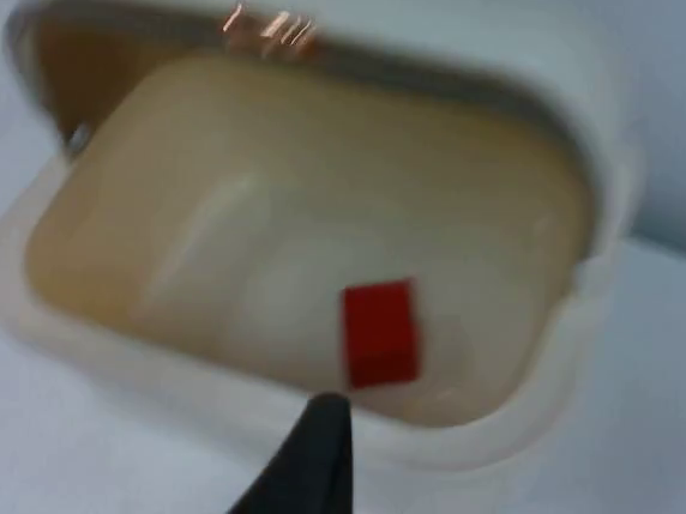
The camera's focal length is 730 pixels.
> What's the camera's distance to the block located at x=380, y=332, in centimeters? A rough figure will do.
50
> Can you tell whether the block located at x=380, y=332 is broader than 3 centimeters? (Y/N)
Y
